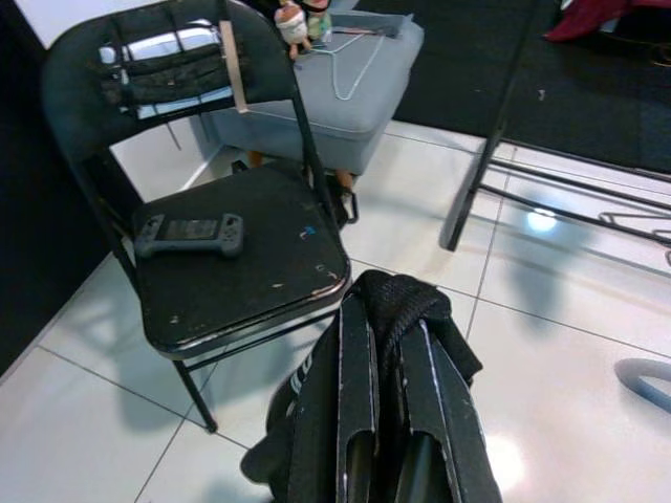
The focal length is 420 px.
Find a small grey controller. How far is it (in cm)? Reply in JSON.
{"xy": [220, 236], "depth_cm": 76.1}
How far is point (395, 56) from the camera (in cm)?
110.1
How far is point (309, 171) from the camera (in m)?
0.88
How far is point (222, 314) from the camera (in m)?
0.70
